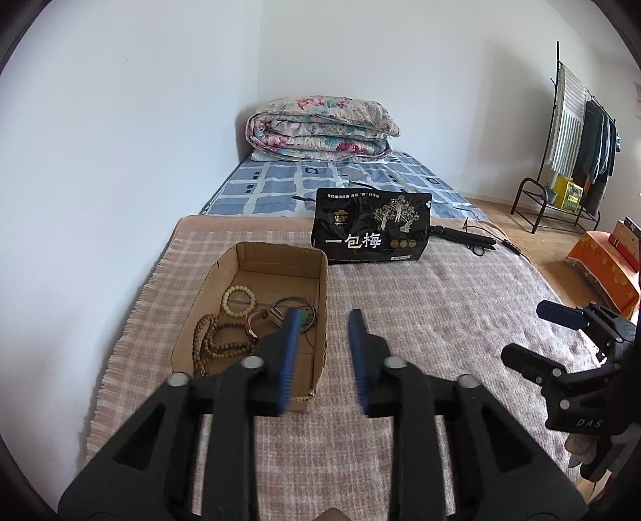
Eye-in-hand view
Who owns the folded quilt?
The photo can't tell me who owns it.

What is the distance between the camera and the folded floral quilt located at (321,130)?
Roughly 107 cm

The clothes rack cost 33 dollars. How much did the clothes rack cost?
33 dollars

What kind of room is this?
A bedroom with white walls

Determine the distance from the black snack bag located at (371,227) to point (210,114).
Roughly 66 cm

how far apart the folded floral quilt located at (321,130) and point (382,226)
Roughly 80 cm

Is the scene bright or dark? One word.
Bright

